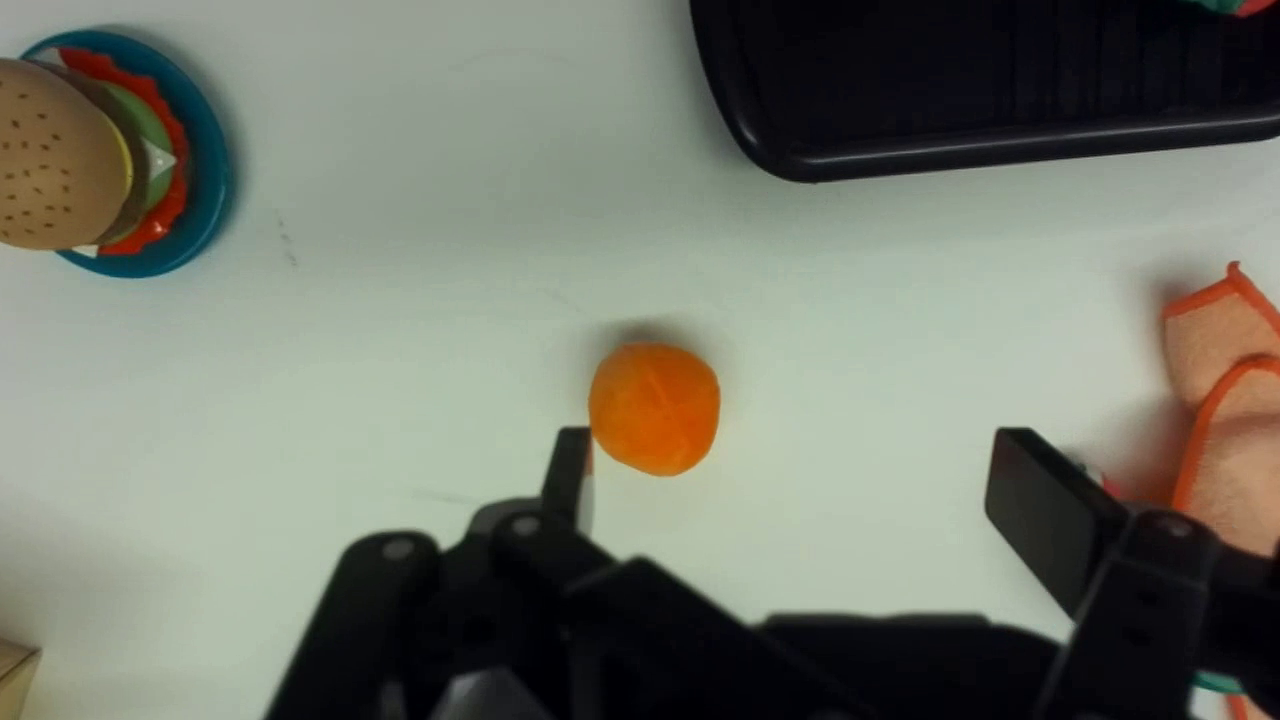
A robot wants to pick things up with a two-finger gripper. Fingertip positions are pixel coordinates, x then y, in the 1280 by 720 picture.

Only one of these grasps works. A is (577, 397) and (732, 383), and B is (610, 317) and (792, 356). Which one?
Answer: A

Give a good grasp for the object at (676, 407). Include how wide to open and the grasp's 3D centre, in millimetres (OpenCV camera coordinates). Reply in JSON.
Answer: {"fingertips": [[568, 403], [742, 395]], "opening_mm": 77, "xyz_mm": [5, 16, 322]}

